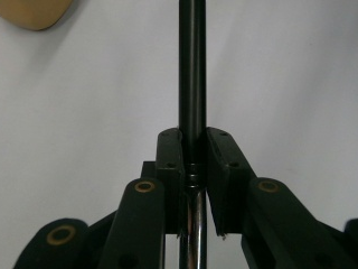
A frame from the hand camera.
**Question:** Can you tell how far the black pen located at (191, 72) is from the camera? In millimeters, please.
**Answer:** Close to 87 millimetres.

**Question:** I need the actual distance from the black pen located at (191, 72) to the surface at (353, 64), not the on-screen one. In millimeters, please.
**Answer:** Close to 201 millimetres.

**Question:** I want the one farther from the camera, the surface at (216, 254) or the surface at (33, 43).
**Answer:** The surface at (33, 43) is farther.

